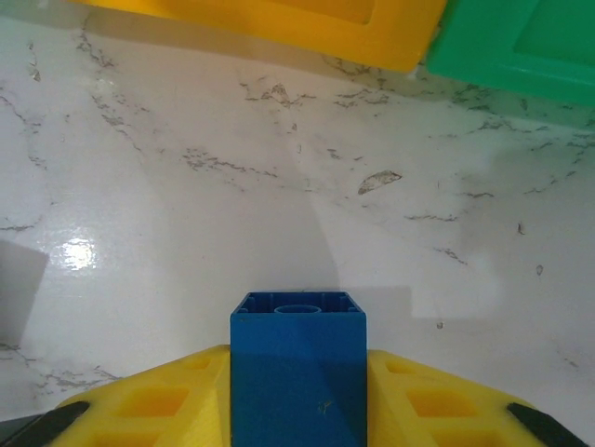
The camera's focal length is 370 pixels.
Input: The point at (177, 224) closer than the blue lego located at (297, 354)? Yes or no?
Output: no
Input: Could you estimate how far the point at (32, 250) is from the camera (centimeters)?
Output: 11.6
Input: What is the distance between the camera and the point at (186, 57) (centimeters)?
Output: 11.8
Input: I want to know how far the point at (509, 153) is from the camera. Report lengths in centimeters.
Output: 11.8
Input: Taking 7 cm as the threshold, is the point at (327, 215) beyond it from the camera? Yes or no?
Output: yes
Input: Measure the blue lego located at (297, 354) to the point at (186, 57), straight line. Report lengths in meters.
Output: 0.098
